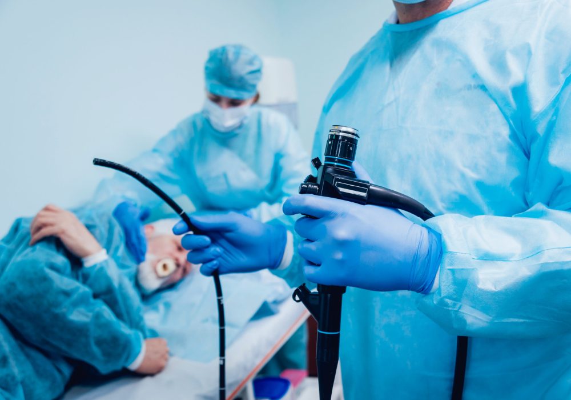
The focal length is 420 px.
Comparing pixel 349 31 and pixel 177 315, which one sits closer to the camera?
pixel 177 315

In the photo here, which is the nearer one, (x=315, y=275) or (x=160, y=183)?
(x=315, y=275)

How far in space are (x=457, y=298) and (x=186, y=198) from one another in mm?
1848

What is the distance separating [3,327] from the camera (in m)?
1.02

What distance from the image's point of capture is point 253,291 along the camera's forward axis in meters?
1.53

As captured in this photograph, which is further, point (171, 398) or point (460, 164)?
point (171, 398)

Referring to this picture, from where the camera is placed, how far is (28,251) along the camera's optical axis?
1.11 meters

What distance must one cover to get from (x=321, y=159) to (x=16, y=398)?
0.87 metres

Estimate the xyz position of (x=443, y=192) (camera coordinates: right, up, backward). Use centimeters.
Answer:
(27, 1, -73)

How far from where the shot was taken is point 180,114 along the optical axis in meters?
2.30

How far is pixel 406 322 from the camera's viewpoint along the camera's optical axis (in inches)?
30.4

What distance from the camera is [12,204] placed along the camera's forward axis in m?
1.44

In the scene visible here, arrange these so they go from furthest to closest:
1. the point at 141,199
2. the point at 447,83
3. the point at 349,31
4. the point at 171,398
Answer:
the point at 349,31 > the point at 141,199 > the point at 171,398 > the point at 447,83

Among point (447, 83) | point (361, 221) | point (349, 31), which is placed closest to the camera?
point (361, 221)

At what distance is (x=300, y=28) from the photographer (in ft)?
9.80

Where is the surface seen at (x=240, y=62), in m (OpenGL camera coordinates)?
(-0.19, 0.59, -1.82)

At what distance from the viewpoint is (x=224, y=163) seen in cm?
196

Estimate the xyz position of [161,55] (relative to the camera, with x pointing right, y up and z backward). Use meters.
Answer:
(-0.62, 0.72, -2.11)

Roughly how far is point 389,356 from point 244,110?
1.37 metres

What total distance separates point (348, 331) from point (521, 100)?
0.54 metres

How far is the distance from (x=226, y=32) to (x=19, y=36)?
1352mm

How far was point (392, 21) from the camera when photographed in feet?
2.93

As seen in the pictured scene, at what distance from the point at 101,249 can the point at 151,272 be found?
1.05 feet
